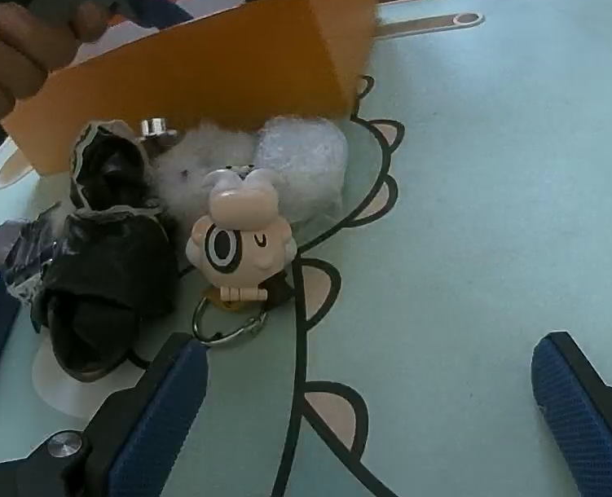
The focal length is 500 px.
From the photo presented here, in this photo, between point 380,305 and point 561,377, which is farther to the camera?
point 380,305

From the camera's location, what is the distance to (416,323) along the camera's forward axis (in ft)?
0.46

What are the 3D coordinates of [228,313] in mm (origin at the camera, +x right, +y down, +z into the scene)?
(-27, 22, 170)

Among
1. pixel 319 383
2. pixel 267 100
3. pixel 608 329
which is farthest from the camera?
pixel 267 100

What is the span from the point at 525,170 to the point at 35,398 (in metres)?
0.21

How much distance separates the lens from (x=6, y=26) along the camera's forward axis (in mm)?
140

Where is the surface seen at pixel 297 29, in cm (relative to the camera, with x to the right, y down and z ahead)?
(-0.5, -8.5, 18.4)

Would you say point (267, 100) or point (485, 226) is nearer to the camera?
point (485, 226)

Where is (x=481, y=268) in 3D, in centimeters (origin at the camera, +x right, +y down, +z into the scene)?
(5.2, 0.6, 14.5)

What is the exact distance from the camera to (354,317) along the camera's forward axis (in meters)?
0.15

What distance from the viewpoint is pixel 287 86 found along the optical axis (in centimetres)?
20.9

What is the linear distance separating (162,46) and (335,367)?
0.15 meters

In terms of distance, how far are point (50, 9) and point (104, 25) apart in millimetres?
27

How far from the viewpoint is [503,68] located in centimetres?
21.2

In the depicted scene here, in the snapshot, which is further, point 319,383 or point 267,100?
point 267,100

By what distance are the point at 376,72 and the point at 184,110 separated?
99mm

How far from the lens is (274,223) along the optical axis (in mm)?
155

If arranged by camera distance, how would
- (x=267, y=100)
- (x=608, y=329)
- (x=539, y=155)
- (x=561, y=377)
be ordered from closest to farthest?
(x=561, y=377) < (x=608, y=329) < (x=539, y=155) < (x=267, y=100)

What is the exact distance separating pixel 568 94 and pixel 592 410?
0.15 m

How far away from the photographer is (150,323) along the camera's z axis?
0.18 m

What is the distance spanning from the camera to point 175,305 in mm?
182

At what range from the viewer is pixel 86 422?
0.16 metres

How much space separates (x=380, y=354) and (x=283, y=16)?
5.13 inches
